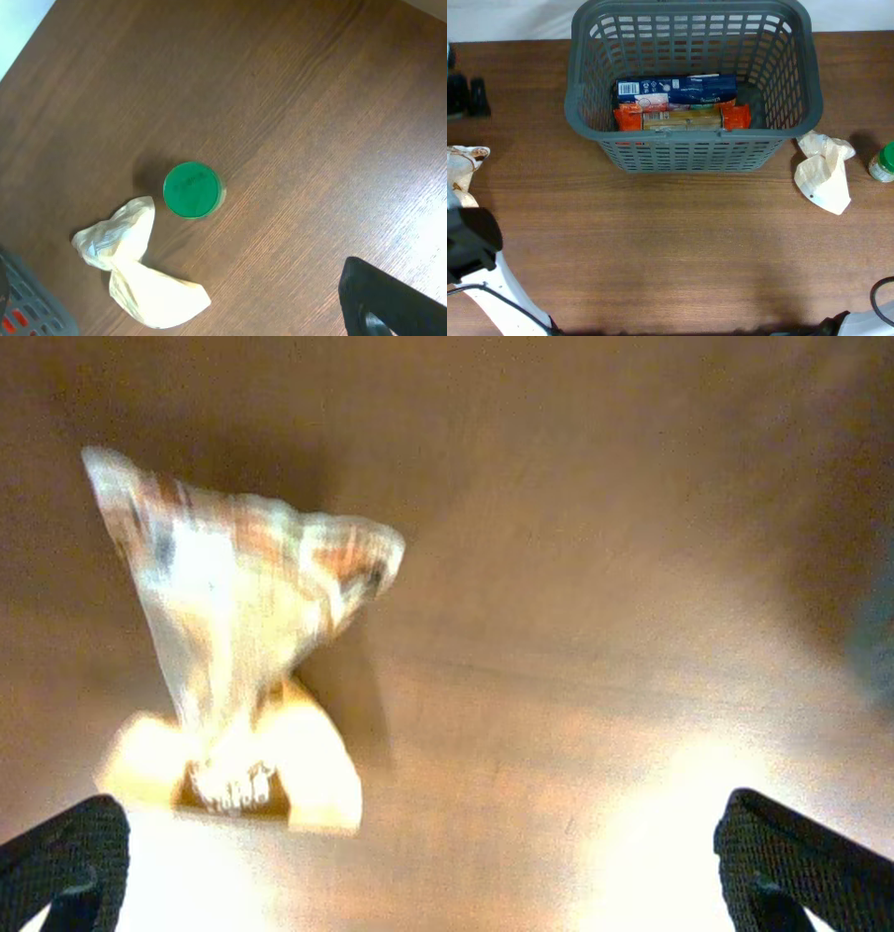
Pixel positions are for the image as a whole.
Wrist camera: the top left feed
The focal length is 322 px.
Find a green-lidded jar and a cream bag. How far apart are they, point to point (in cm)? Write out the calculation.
Green-lidded jar: pixel (191, 190), depth ≈ 37.0 cm
Cream bag: pixel (140, 265), depth ≈ 39.9 cm
Offset across the image ≈ 11.4 cm
Depth offset = 39.9 - 37.0 = 2.9 cm
Distance = √(offset across the image² + depth offset²) = √(11.4² + 2.9²) = 11.8 cm
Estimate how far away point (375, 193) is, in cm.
39.8
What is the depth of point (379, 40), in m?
0.414
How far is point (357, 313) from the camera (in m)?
0.085
